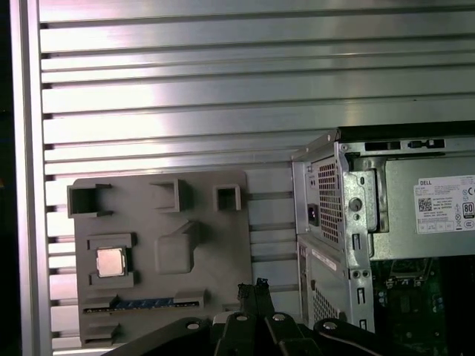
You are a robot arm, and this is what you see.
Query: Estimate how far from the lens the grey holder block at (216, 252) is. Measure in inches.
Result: 14.6
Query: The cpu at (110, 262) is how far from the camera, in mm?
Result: 353
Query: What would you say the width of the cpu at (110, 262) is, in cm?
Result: 3.4
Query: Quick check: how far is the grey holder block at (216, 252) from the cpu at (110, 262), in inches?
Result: 5.0
